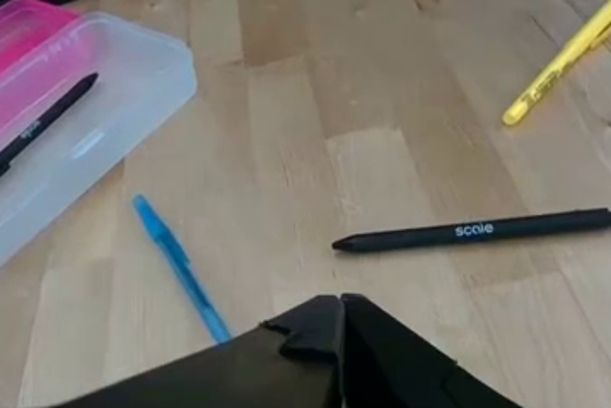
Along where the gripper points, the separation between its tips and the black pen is 31.5 cm.
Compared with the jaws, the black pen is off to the left.
